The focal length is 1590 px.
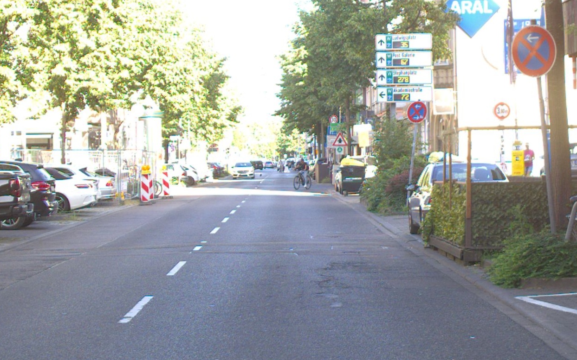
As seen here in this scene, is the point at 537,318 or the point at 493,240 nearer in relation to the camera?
the point at 537,318

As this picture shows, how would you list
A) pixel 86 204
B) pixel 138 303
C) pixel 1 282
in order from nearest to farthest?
pixel 138 303 < pixel 1 282 < pixel 86 204

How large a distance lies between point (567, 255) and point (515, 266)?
131 cm

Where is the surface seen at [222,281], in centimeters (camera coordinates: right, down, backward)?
(-82, 124, -1971)

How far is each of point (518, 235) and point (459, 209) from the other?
2766mm

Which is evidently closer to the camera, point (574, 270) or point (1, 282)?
point (574, 270)

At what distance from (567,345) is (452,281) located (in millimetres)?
7170

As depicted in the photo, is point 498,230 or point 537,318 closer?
point 537,318

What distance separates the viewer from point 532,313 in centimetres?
1550

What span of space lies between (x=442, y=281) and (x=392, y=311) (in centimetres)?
425

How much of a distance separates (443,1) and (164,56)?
16.9 metres

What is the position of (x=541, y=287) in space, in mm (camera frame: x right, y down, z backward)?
(2813, 1188, -17677)

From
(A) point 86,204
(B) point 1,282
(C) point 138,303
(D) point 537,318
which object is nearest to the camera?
(D) point 537,318

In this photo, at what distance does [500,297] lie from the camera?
17627 millimetres

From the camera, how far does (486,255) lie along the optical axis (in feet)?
70.9

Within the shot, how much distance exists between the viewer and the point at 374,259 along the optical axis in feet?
80.3

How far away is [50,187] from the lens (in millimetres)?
37292

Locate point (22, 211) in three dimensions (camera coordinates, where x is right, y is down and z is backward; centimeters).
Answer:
(-541, 65, -3236)

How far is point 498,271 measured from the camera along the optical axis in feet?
68.7

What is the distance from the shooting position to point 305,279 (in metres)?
20.2

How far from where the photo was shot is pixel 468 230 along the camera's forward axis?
2288cm

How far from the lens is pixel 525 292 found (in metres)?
17.7

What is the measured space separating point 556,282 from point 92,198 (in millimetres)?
29370
